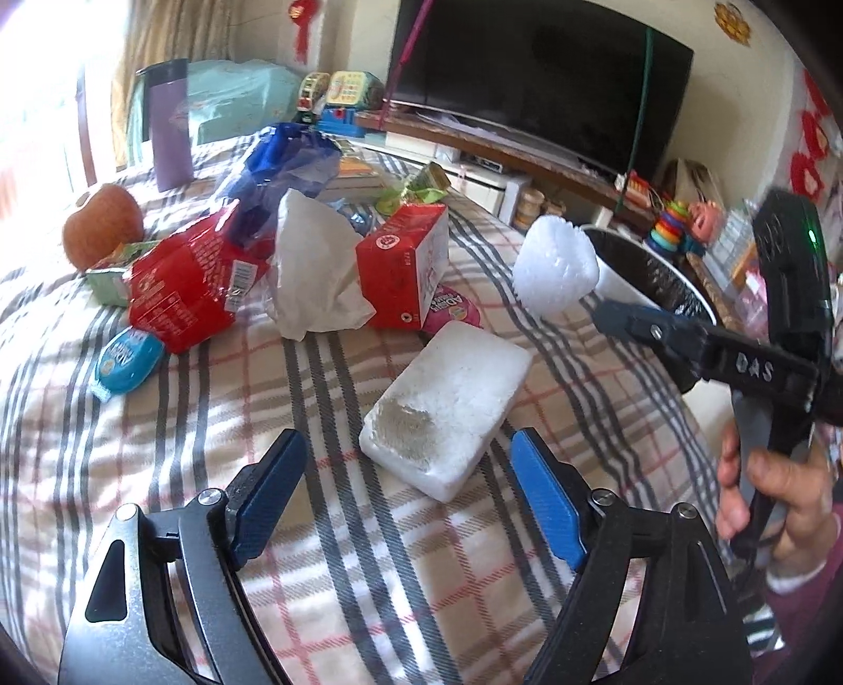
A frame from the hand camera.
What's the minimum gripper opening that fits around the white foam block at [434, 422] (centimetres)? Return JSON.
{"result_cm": 4.8}
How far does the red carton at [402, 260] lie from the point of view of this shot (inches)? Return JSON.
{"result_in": 5.9}
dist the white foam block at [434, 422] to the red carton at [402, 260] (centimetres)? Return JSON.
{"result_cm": 7.6}
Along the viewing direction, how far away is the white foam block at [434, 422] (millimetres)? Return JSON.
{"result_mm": 127}
